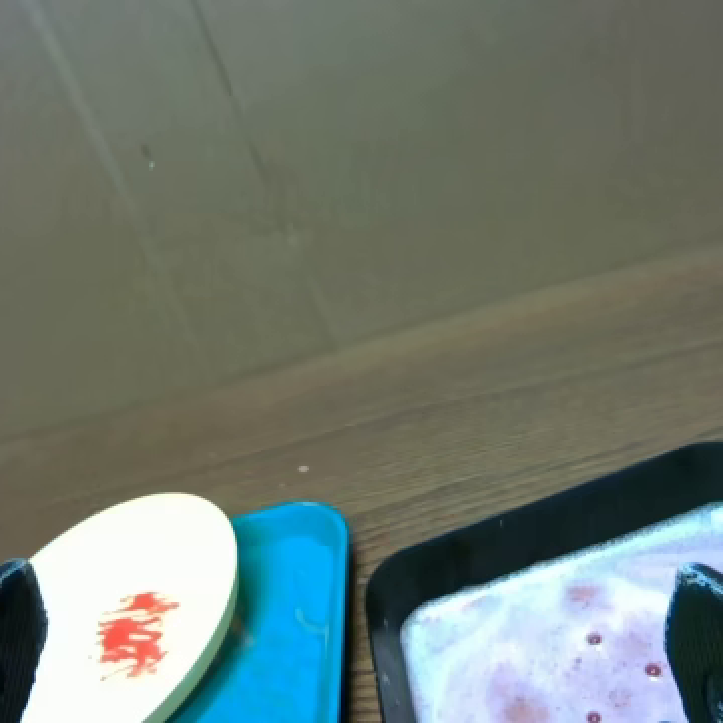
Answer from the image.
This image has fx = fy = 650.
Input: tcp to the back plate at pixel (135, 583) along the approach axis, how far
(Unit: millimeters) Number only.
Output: 237
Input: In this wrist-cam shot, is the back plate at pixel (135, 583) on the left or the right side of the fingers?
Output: left
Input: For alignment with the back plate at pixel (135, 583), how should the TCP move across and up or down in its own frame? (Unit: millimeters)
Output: 136 to the left, then 224 down
